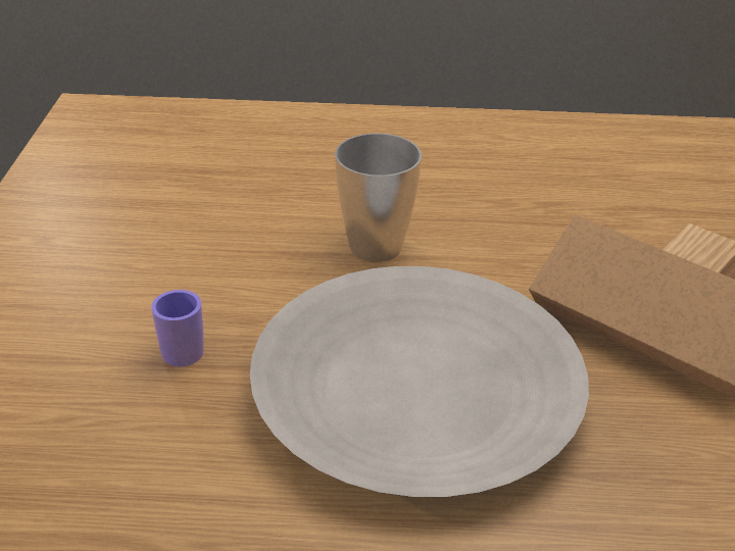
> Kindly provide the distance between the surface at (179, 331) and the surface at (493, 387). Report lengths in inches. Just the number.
9.0
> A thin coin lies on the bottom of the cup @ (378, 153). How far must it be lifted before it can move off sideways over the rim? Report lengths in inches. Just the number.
3.4
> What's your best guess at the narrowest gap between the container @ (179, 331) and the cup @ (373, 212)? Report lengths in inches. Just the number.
6.0
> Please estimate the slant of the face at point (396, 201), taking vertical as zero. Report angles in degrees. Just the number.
6
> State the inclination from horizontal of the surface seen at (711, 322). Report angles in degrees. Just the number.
35
